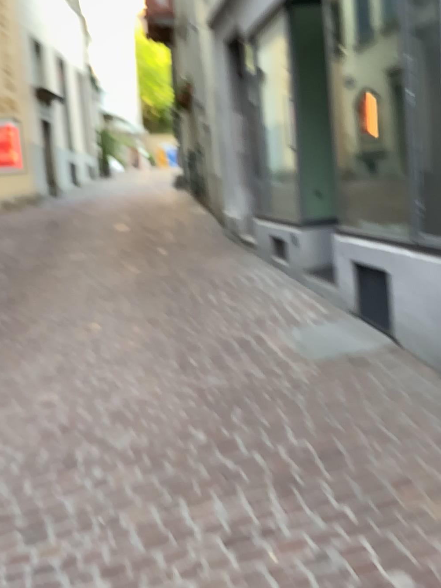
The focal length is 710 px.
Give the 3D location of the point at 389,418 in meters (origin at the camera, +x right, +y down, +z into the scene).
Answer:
(0.74, 0.54, 3.20)

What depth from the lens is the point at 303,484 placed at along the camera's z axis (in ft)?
9.08

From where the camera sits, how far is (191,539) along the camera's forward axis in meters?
2.51

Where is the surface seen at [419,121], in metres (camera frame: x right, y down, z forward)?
(1.00, -0.87, 3.56)

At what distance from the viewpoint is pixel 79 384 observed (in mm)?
4241

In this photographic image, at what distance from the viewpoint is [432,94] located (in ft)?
11.0

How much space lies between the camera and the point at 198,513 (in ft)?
8.75

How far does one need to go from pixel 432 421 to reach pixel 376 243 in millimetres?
1544

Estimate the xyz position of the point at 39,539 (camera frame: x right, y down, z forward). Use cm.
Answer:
(-66, 90, 267)

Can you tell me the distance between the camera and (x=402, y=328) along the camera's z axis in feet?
13.4

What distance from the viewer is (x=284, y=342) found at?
4535 mm

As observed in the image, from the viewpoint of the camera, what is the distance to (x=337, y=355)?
4.14 m

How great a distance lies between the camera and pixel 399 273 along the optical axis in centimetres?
401

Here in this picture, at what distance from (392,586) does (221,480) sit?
0.91 meters

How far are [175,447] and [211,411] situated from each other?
393 millimetres
